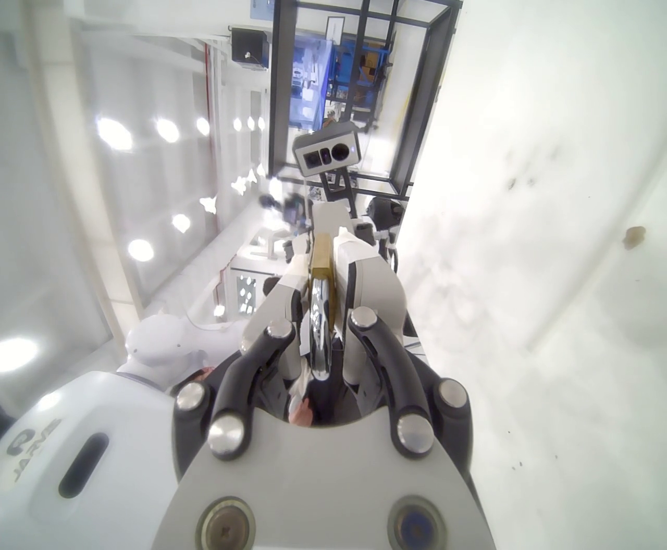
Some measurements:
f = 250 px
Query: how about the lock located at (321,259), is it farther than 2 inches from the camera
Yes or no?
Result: Yes.
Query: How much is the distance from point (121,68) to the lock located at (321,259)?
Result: 219.0 inches.
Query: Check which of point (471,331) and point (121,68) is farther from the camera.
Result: Point (121,68).
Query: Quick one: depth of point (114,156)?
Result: 141.1 inches.
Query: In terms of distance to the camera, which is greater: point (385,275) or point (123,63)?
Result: Point (123,63).
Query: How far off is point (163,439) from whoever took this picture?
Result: 12.0 inches.
